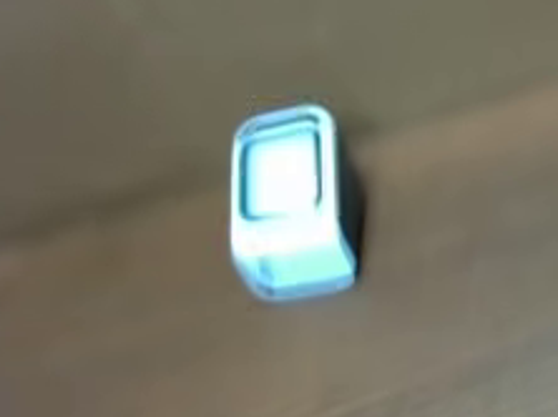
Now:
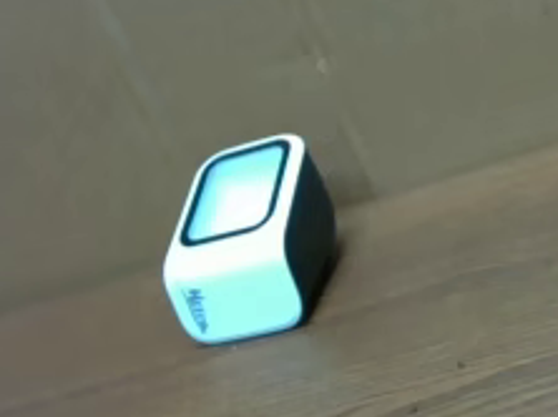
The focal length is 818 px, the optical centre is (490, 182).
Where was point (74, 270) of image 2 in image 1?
[104, 196]
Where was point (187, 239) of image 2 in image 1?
[246, 214]
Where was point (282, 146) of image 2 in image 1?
[312, 124]
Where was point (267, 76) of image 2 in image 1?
[276, 40]
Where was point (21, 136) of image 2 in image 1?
[41, 98]
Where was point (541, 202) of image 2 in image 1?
[534, 157]
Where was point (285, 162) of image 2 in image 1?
[319, 144]
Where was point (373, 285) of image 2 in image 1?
[405, 238]
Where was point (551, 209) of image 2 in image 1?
[544, 168]
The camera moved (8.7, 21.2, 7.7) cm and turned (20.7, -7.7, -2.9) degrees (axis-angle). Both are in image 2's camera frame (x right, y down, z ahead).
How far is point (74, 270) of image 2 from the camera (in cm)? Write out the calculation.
Match in image 1: (104, 196)
Lens distortion: small
Without the rotation = (104, 196) rotated by (-20.7, 7.7, 2.9) degrees = (203, 480)
Disparity in y = 480 − 270 = 210 px
Pixels from centre = 480 − 182 = 298 px
Depth = (focal length × move down − pixels from centre × move ahead) / disparity = (818 × 21.2 − 298 × 7.7) / 210 = (17341.6 − 2294.6) / 210 = 15047 / 210 = 71.7 cm
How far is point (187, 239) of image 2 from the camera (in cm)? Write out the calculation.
Match in image 1: (246, 214)
Lens distortion: small
Without the rotation = (246, 214) rotated by (-20.7, 7.7, 2.9) degrees = (339, 511)
Disparity in y = 511 − 239 = 272 px
Pixels from centre = 511 − 182 = 329 px
Depth = (focal length × move down − pixels from centre × move ahead) / disparity = (818 × 21.2 − 329 × 7.7) / 272 = (17341.6 − 2533.3) / 272 = 14808.3 / 272 = 54.4 cm
